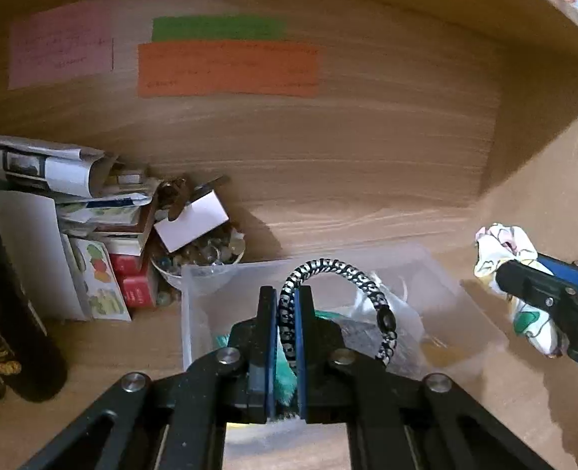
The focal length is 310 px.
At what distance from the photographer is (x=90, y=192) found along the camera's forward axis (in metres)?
0.203

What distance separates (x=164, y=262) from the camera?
0.294 meters

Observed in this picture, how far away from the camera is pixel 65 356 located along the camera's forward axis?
0.233m

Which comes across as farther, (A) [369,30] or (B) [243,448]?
(A) [369,30]

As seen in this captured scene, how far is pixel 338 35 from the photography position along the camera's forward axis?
29.0 cm

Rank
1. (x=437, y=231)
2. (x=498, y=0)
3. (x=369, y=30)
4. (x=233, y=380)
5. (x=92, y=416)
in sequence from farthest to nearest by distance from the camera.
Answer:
1. (x=437, y=231)
2. (x=369, y=30)
3. (x=498, y=0)
4. (x=233, y=380)
5. (x=92, y=416)

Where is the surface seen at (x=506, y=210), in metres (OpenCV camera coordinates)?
(0.354, -0.035, 0.408)

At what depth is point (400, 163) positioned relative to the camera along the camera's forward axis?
0.396m

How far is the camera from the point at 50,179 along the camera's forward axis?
18.1 cm

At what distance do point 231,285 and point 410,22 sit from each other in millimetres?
371

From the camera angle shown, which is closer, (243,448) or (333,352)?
(333,352)

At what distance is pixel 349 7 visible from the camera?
0.901 ft

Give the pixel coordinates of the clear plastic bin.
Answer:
[463,296]

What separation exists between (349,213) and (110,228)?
0.989 ft

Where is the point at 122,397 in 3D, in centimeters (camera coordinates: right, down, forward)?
(-4.2, 4.2, 6.2)

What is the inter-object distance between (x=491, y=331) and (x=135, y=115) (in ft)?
1.446

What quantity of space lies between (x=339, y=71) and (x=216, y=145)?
164 mm

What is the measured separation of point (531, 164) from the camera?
0.349 meters
